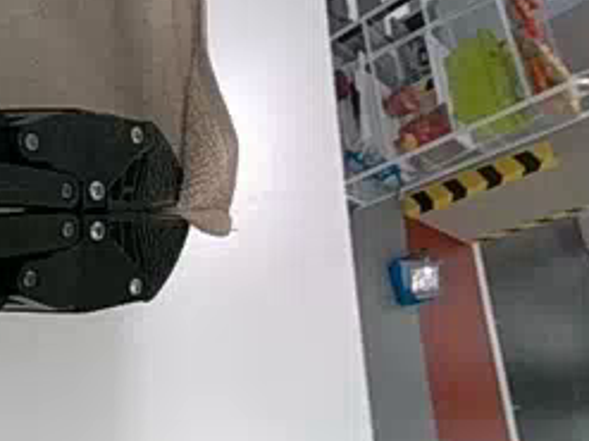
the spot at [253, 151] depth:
0.70 m.
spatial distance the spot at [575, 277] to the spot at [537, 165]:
3.54 m.
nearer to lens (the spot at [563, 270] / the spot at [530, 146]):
The spot at [530, 146].
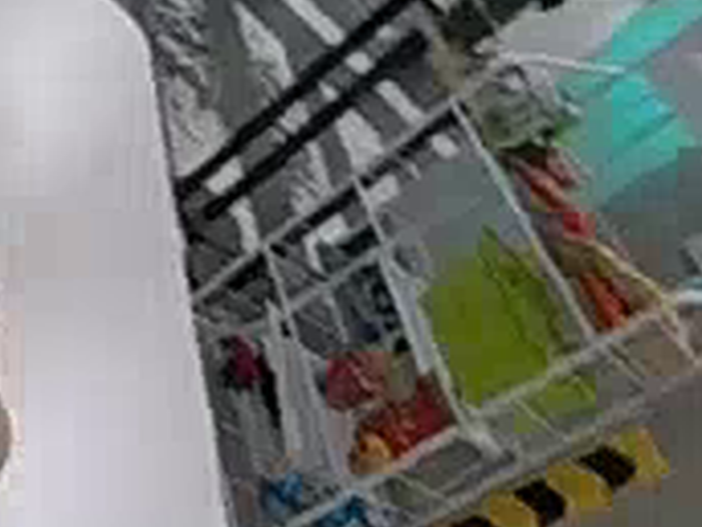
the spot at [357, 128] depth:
5.22 m.
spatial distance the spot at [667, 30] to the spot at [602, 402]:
1.33 m.
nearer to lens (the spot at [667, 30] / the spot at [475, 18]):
The spot at [667, 30].
